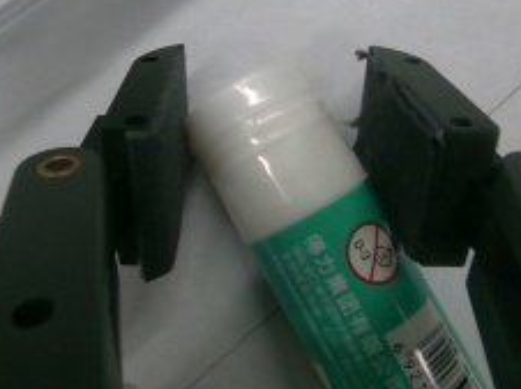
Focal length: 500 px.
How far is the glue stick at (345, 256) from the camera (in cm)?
8.8
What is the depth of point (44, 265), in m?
0.05
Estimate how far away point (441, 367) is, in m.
0.08
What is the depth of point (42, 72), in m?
0.11
